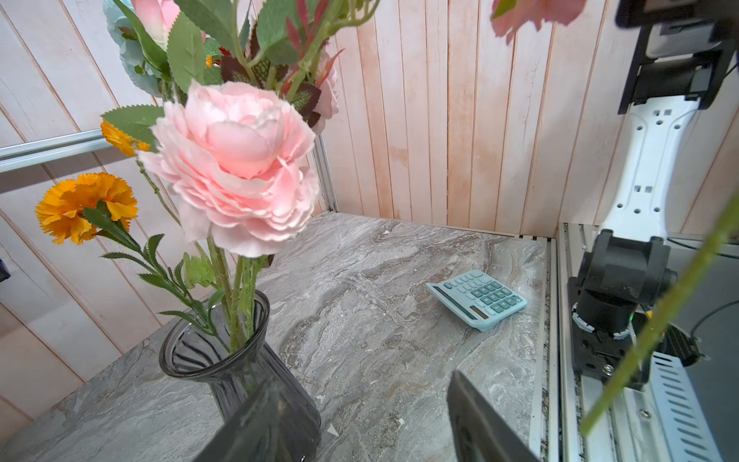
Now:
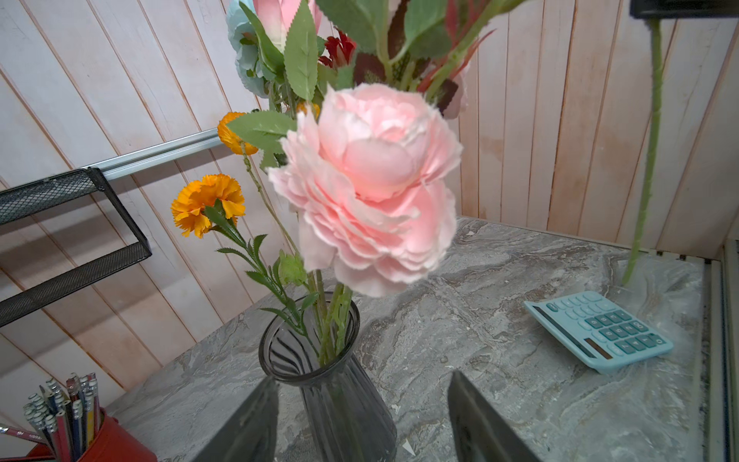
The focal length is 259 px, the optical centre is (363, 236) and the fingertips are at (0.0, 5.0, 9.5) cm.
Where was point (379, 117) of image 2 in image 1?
[244, 109]
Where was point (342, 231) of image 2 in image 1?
[213, 200]
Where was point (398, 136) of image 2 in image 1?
[251, 121]
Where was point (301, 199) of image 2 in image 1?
[175, 177]
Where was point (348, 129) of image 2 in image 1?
[208, 114]
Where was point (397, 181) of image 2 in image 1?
[257, 158]
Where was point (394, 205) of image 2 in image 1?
[260, 180]
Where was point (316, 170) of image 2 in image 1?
[180, 147]
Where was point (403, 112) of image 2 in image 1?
[262, 105]
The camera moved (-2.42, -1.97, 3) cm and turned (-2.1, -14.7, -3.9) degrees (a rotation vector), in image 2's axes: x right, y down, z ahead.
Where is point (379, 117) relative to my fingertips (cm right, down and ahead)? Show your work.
Same point in image 1: (244, 109)
Lens distortion: small
With the camera's turn undone = (244, 109) rotated by (2.1, 14.7, 3.9) degrees = (324, 102)
Parallax in x = 324 - 379 = -55 px
Pixels from centre = 324 - 363 = -39 px
Depth = (focal length · move right - pixels from centre · move ahead) / parallax = (259 · (-2.42) - (-39) · 3) / (-55) = (-626.78 - (-117)) / (-55) = -509.78 / (-55) = 9.3 cm
Right of the camera ≈ 0.6 cm
Down from the camera ≈ -4.0 cm
From the fingertips = (right, down, depth) - fingertips = (0.6, -4.0, 9.3) - (0.0, 5.0, 9.5) = (0.6, -9.0, -0.2) cm
Between the fingers? no
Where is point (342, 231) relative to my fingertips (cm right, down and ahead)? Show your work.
Same point in image 1: (213, 200)
Lens distortion: small
With the camera's turn undone = (213, 200) rotated by (2.1, 14.7, 3.9) degrees = (294, 187)
Parallax in x = 294 - 342 = -48 px
Pixels from centre = 294 - 363 = -69 px
Depth = (focal length · move right - pixels from centre · move ahead) / parallax = (259 · (-2.42) - (-69) · 3) / (-48) = (-626.78 - (-207)) / (-48) = -419.78 / (-48) = 8.7 cm
Right of the camera = (x - centre x) · depth / focal length = (342 - 363) · 8.7 / 259 = -0.7 cm
Down from the camera = (y - centre y) · depth / focal length = (231 - 236) · 8.7 / 259 = -0.2 cm
From the fingertips = (right, down, depth) - fingertips = (-0.7, -0.2, 8.7) - (0.0, 5.0, 9.5) = (-0.7, -5.2, -0.8) cm
Between the fingers? no
